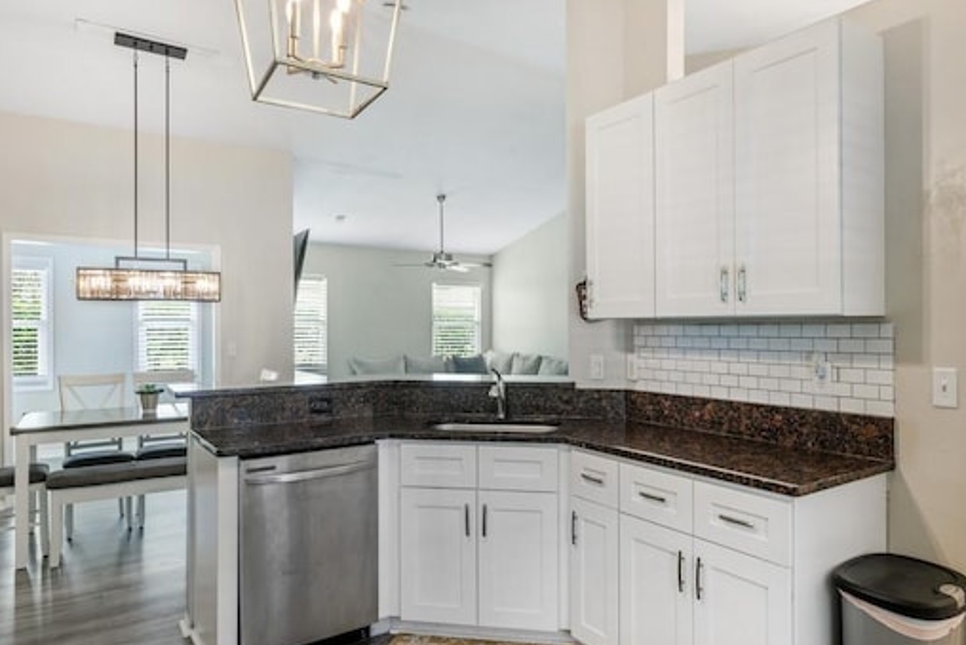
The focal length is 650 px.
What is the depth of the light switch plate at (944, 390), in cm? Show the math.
Opposite edges: (944, 367), (944, 408)
Actual size ≈ 13.2 cm
Size in pixels = 408 - 367 = 41 px
Distance = focal length × actual size / size in pixels = 650 × 13.2 / 41 = 209.3 cm
